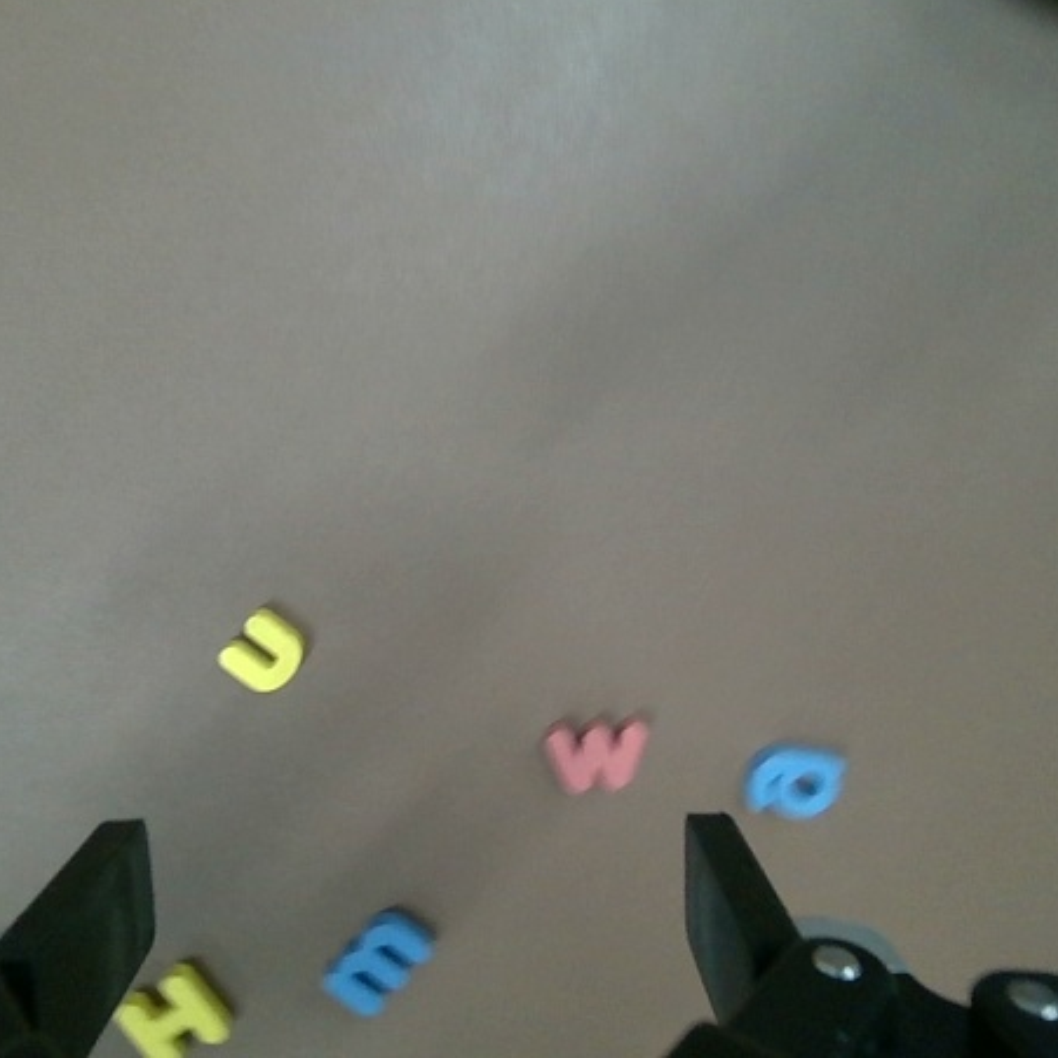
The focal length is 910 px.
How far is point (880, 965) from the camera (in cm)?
10.4
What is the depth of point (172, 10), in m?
0.287
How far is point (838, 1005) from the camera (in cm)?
9.7
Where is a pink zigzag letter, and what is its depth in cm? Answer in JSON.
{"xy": [601, 754], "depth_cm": 32.8}
